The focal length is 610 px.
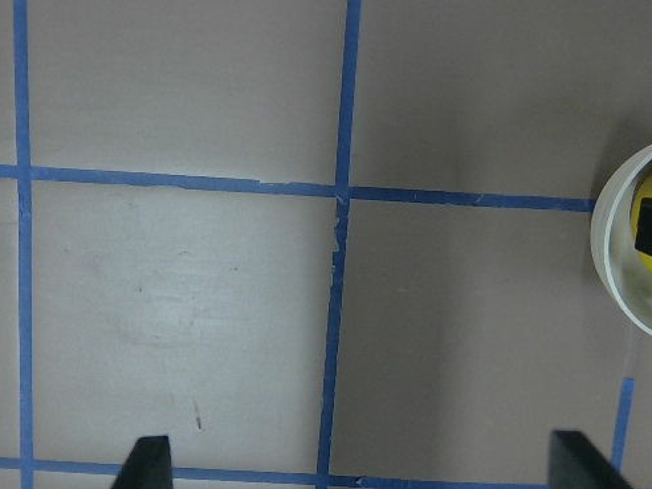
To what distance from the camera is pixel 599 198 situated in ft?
1.43

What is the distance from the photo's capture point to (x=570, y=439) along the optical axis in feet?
0.46

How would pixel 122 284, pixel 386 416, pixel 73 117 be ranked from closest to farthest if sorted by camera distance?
pixel 73 117 → pixel 122 284 → pixel 386 416

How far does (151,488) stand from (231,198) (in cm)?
34.4

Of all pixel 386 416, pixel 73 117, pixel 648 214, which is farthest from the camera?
pixel 386 416

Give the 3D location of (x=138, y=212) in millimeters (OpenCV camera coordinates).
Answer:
(-141, -24, 459)

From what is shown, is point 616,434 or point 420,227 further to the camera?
point 616,434

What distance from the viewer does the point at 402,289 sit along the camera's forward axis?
480 mm

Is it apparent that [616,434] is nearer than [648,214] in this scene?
No

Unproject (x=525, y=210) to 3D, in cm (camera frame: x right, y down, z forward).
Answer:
(15.1, -2.6, 47.1)

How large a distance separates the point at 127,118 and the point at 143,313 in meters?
0.15

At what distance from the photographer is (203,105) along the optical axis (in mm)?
446

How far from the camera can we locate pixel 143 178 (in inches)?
17.87

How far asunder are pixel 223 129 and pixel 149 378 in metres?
0.20

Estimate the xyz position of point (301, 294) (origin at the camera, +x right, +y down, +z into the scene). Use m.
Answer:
(-0.019, 0.039, 0.478)

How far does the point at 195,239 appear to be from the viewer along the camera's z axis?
0.47 meters

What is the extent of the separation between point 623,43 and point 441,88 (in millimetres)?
135

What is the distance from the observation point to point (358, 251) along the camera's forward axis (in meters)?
0.47

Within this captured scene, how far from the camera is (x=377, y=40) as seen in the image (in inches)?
17.41

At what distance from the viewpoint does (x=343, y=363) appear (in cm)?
49.1

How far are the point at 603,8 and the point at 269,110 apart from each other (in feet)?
0.83

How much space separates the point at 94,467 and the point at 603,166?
0.47 m

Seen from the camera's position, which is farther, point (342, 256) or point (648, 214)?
point (342, 256)
